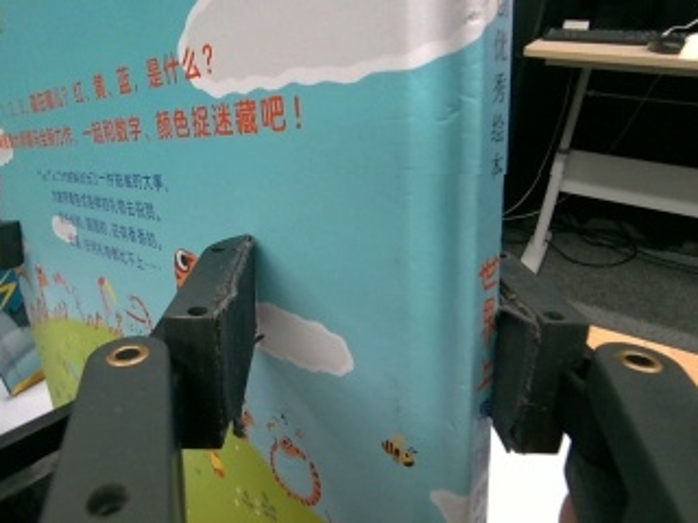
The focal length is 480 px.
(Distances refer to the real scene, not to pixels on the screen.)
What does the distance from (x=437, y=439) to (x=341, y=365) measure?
0.02 m

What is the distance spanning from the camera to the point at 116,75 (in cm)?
11.5

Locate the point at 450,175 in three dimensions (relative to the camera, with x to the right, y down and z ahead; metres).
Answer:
(0.014, -0.012, 0.067)

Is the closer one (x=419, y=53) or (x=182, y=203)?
(x=419, y=53)

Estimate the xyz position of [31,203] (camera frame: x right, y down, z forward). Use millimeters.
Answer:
(-138, -25, 196)

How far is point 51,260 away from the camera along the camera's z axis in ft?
0.66

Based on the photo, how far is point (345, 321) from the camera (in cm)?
8.3

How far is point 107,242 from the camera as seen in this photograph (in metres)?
0.16

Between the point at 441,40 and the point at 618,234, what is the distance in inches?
86.94

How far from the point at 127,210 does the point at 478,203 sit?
0.368 feet

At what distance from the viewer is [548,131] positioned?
1732 millimetres

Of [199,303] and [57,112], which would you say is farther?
[57,112]

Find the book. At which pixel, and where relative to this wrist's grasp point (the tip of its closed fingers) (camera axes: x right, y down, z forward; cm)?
(367,197), offset (0.2, -1.6, -3.9)

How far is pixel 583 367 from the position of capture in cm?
7.7

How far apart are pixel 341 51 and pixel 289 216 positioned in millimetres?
29

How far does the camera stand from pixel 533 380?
0.250ft

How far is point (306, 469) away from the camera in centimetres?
10.3

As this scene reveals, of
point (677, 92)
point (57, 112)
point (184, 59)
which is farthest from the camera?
point (677, 92)
